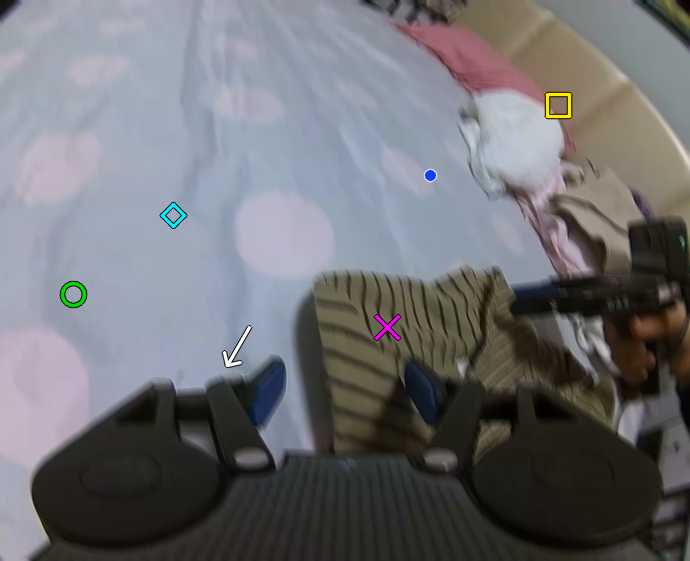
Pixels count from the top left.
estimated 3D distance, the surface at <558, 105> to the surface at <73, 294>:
139 cm
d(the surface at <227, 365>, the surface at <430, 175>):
29 cm
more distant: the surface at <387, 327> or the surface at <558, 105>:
The surface at <558, 105>
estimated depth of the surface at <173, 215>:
16 cm
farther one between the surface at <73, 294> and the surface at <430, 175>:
The surface at <430, 175>
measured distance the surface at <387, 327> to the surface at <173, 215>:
14 cm
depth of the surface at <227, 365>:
14 cm
